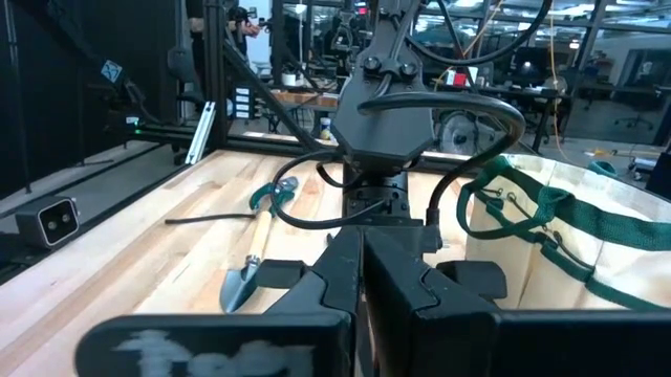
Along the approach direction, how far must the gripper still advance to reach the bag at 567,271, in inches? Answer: Roughly 4.8 in
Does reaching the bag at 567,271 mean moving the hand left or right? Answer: Right
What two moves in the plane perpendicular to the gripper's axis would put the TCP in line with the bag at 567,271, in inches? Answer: 6.6 in to the right / 3.7 in down
